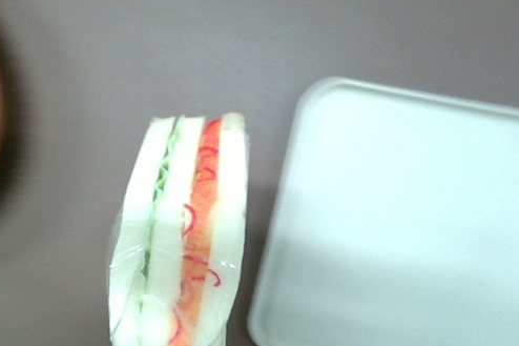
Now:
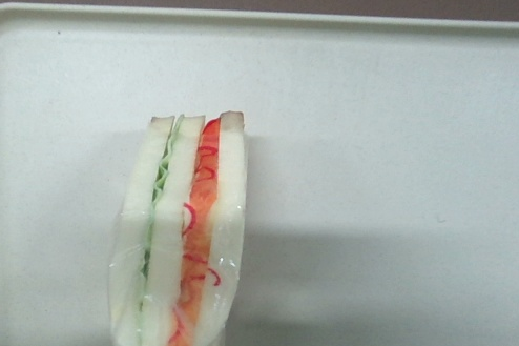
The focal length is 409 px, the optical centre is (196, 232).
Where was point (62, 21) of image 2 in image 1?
[368, 89]
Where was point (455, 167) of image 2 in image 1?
out of view
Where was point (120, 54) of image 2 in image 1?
[400, 115]
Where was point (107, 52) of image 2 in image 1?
[392, 112]
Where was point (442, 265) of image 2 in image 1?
out of view
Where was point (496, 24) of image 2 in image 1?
out of view
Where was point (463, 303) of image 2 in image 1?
out of view
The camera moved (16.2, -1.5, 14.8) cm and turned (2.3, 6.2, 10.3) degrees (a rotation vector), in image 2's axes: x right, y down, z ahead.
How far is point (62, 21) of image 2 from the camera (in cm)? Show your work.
In image 1: (368, 89)
Lens distortion: small
Corrected for the turn = (368, 89) rotated by (-2.3, -6.2, -10.3) degrees = (291, 89)
Parallax in x = 291 - 62 = 229 px
Pixels from centre = 291 - 196 = 95 px
Depth = (focal length * move right - pixels from centre * move ahead) / parallax = (409 * 16.2 - 95 * 14.8) / 229 = (6625.8 - 1406) / 229 = 5219.8 / 229 = 22.8 cm
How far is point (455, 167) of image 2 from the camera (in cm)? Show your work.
In image 1: out of view, so can't triangulate
Estimated depth ≈ 23.8 cm
